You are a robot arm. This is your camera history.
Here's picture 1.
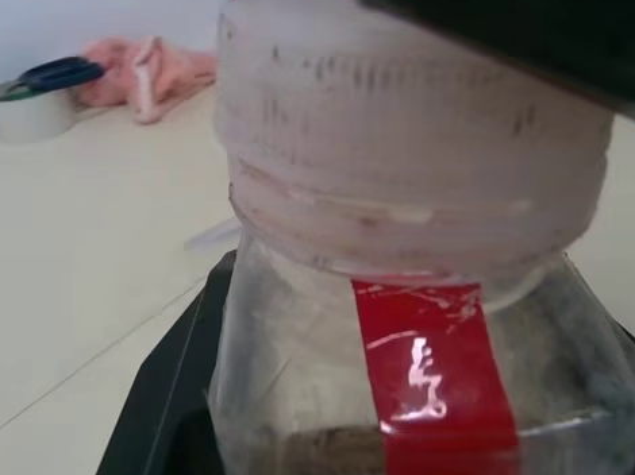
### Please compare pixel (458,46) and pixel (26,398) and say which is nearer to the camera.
pixel (458,46)

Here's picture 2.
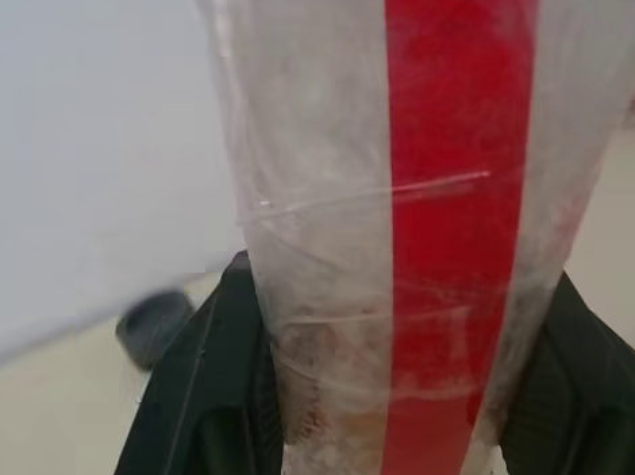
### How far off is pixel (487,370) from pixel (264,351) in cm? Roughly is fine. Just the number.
3

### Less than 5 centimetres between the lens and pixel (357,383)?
No

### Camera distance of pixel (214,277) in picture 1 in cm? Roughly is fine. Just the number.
7

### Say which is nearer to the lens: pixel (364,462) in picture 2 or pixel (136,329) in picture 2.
pixel (364,462) in picture 2

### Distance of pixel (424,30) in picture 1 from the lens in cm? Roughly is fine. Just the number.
6

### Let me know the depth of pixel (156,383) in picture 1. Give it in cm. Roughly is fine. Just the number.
7

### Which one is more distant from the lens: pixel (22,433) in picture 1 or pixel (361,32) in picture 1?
pixel (22,433) in picture 1

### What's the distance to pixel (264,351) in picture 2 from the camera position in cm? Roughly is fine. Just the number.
7

